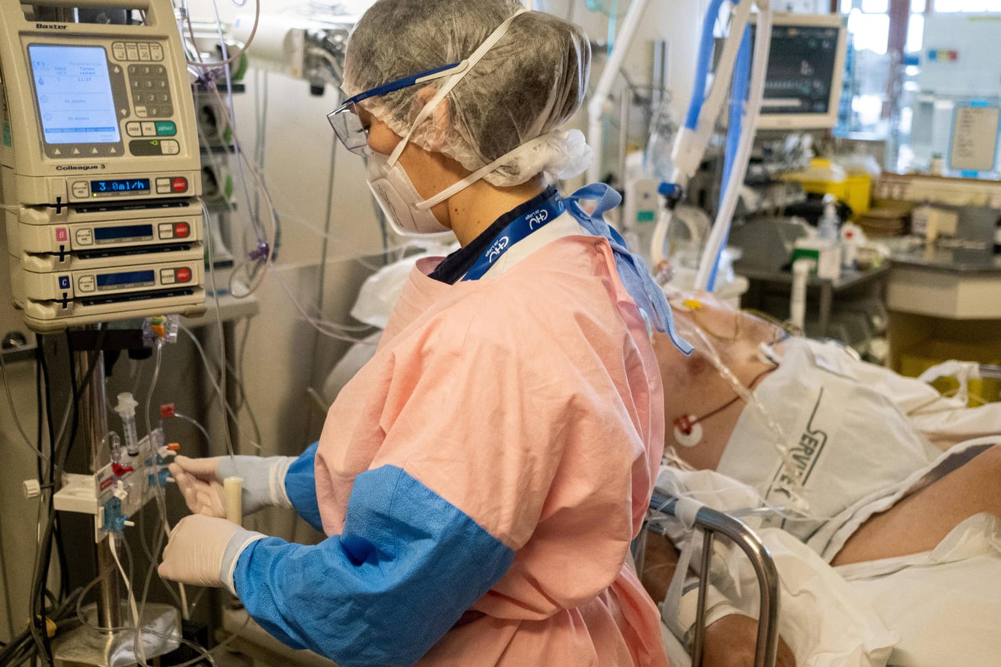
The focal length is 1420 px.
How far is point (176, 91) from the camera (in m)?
1.641
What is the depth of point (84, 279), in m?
1.603
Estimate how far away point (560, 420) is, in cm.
140.5
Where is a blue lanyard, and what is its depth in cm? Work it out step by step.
Location: (516, 234)
Opposite edges: (463, 279), (562, 198)
Span in the image = √((562 − 463)² + (279 − 198)²) = 128 px
Physical span ≈ 13.7 cm
Depth = focal length × physical span ÷ span in the image = 1420 × 13.7 ÷ 128 = 152.0 cm
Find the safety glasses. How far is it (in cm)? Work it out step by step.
Location: (351, 110)
Opposite edges: (334, 133), (465, 60)
Span in the image = √((465 − 334)² + (133 − 60)²) = 150 px
Physical span ≈ 16.8 cm
Depth = focal length × physical span ÷ span in the image = 1420 × 16.8 ÷ 150 = 159.0 cm
